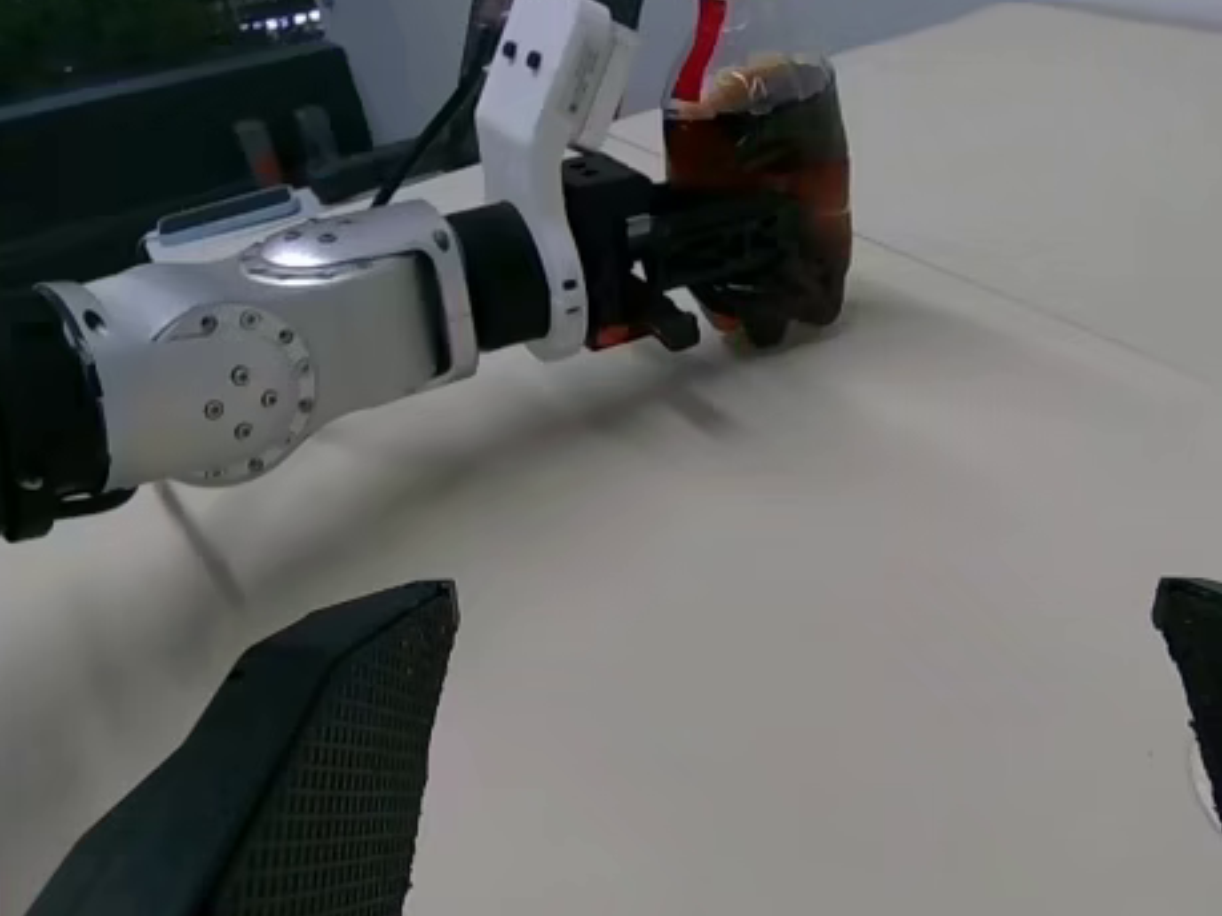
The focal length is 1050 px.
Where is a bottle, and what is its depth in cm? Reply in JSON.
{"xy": [752, 94], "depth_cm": 37.5}
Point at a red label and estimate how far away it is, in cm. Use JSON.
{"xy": [709, 19], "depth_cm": 37.1}
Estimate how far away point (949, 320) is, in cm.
41.9
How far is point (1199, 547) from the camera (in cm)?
28.8
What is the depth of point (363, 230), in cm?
33.2
